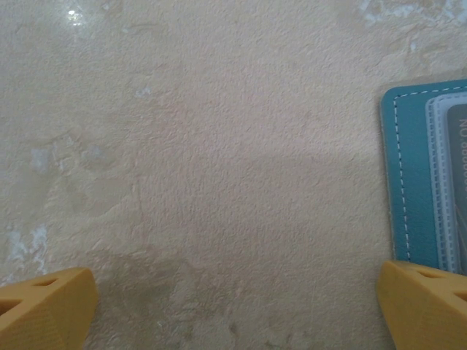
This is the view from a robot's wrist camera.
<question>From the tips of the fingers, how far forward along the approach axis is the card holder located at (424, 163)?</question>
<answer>1.1 centimeters.</answer>
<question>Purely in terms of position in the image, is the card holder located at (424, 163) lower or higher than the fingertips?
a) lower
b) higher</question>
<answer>b</answer>
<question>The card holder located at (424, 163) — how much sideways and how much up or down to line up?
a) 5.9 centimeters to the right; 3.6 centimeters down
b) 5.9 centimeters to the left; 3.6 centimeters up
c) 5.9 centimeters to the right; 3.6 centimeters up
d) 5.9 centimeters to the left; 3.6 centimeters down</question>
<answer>c</answer>
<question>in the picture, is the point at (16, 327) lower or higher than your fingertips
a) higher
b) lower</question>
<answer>b</answer>
